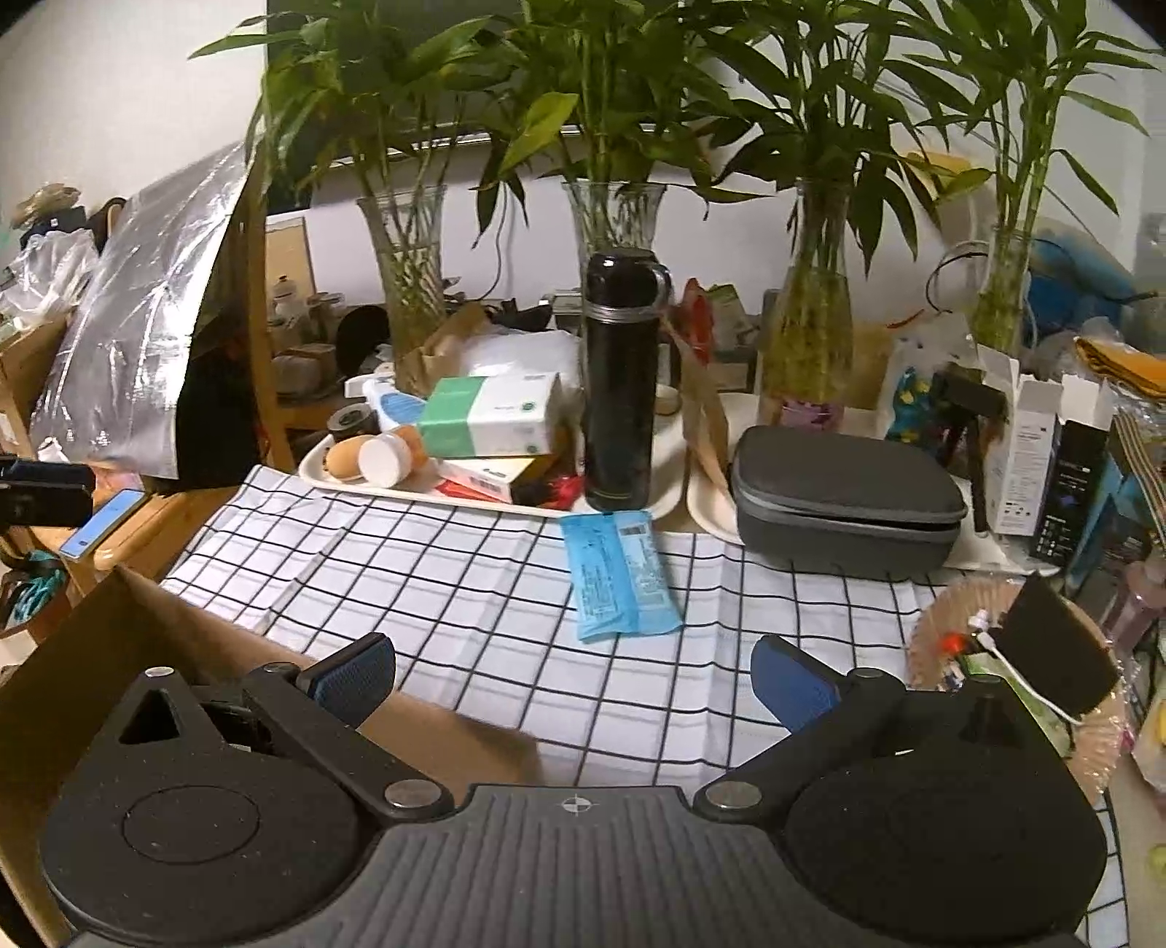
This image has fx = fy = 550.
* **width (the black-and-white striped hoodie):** Can't see any black-and-white striped hoodie
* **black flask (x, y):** (620, 380)
